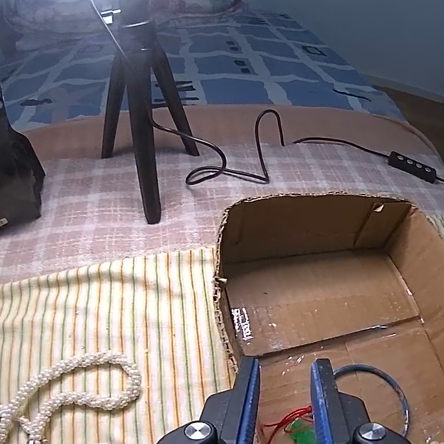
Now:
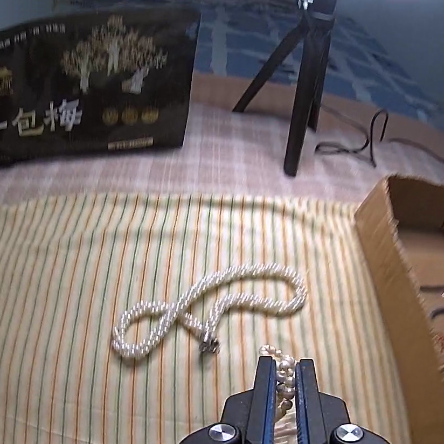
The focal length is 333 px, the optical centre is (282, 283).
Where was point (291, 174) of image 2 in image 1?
[152, 220]
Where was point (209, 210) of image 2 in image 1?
[48, 293]
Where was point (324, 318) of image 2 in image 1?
[165, 408]
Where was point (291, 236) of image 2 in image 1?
[129, 308]
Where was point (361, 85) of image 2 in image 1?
[276, 85]
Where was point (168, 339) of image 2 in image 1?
[12, 442]
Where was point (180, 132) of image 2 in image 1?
[31, 203]
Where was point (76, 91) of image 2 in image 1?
out of view
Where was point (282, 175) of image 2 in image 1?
[138, 226]
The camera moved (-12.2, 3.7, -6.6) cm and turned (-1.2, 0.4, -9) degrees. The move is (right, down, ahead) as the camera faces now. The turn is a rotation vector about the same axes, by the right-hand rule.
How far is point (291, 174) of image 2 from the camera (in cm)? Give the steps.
In image 1: (152, 220)
Lens distortion: too large to triangulate
Depth by eye ≈ 34.3 cm
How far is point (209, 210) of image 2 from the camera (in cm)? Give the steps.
In image 1: (48, 293)
Lens distortion: too large to triangulate
Depth by eye ≈ 28.0 cm
